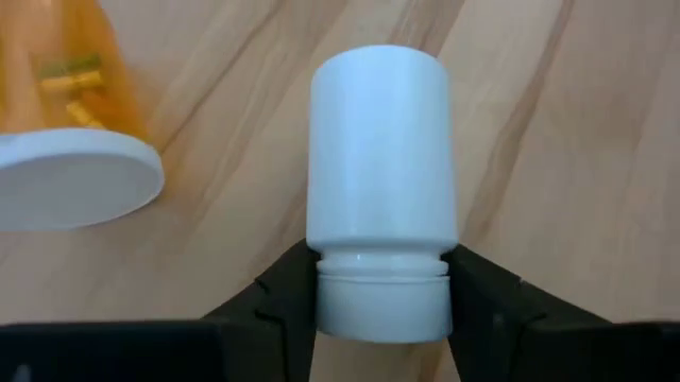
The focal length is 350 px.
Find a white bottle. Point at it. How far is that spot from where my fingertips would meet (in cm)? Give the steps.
Where the fingertips would meet: at (374, 251), depth ≈ 10.9 cm
White bottle: at (380, 203), depth ≈ 8.3 cm
Forward = object depth - fingertip depth = 8.3 - 10.9 = -2.6 cm
Right of the fingertips ≈ -0.1 cm
Down from the fingertips ≈ -1.6 cm
Total distance = √(forward² + right² + down²) = √((-2.6)² + (-0.1)² + (-1.6)²) = 3.1 cm
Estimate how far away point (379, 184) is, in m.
0.084
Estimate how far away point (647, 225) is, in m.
0.134
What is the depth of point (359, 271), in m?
0.082
